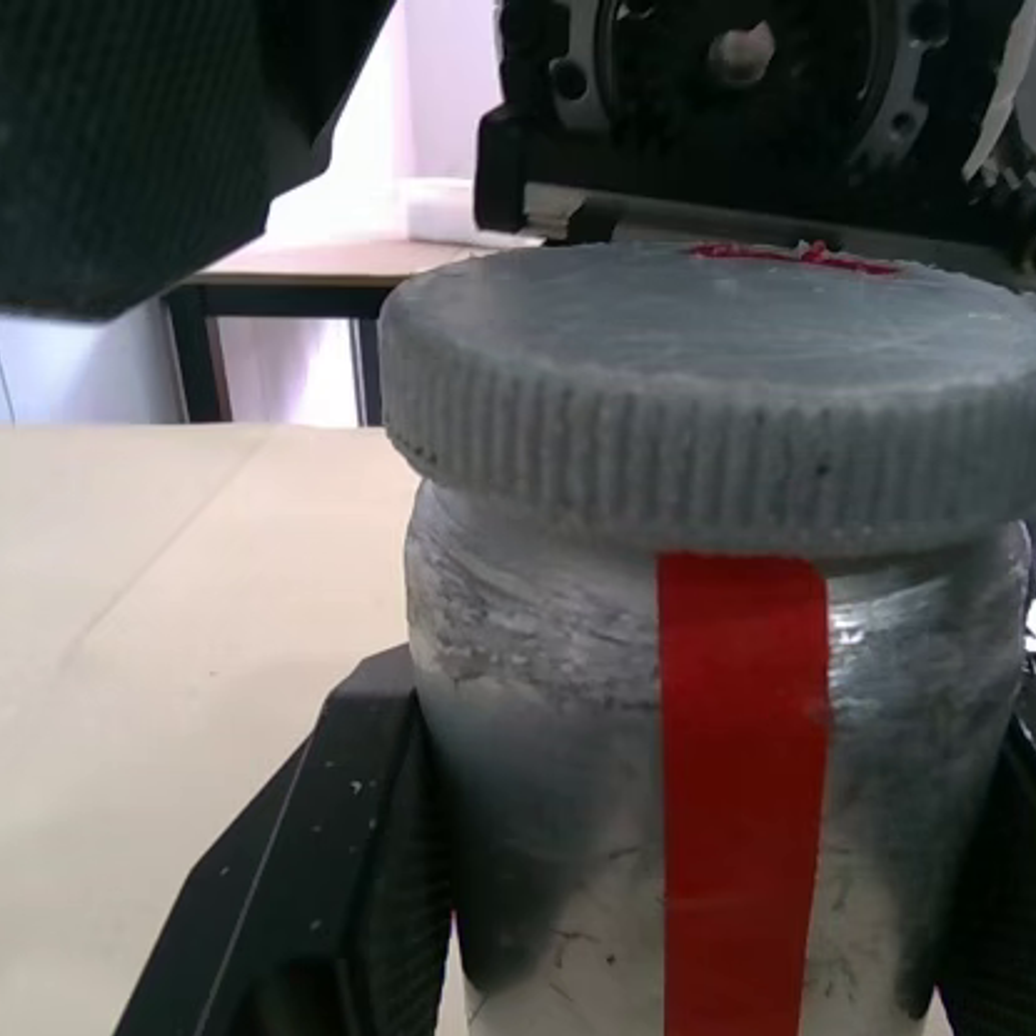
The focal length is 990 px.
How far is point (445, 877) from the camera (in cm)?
7.9
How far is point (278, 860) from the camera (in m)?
0.06
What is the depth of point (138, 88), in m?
0.07
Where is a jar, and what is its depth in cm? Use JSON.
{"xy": [682, 852], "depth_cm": 6.4}
